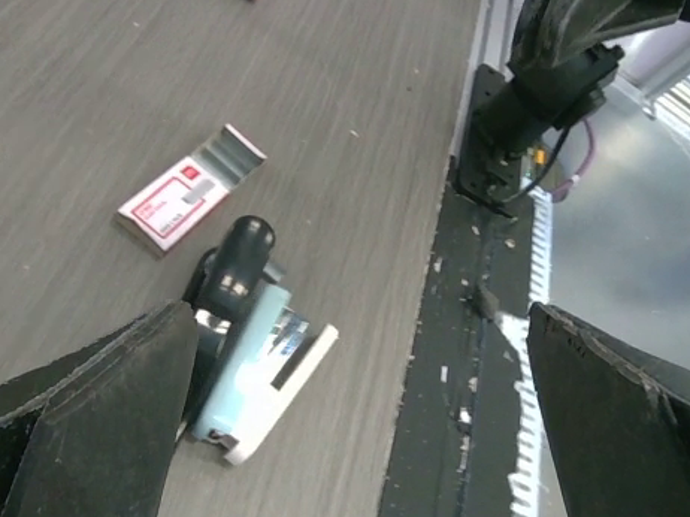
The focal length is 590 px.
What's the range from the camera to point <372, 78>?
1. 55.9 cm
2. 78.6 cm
1.
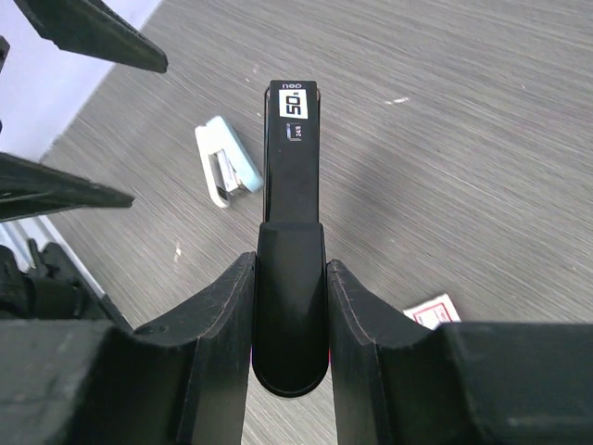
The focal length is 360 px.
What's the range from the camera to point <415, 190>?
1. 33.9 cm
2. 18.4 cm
1.
